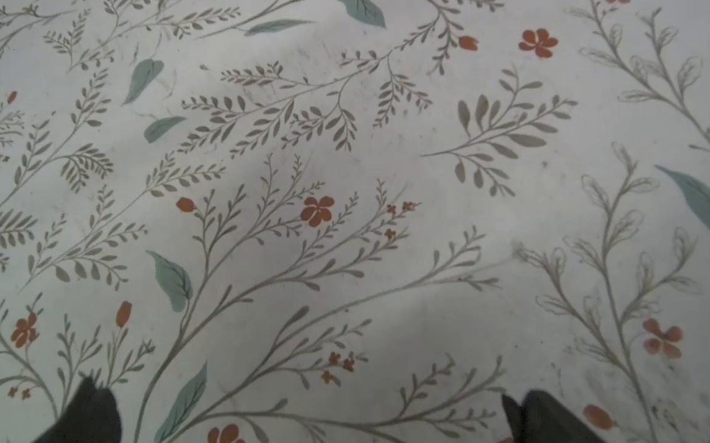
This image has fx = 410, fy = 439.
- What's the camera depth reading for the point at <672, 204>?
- 16.2cm.
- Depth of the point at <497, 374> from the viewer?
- 14.9cm.
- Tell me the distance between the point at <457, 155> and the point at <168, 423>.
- 15.2cm.
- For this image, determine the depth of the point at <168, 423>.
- 15.6cm.
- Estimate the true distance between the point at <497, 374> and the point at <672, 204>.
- 8.9cm.
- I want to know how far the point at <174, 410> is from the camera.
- 15.7cm.
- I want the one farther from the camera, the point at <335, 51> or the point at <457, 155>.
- The point at <335, 51>.
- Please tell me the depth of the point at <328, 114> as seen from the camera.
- 19.5cm.
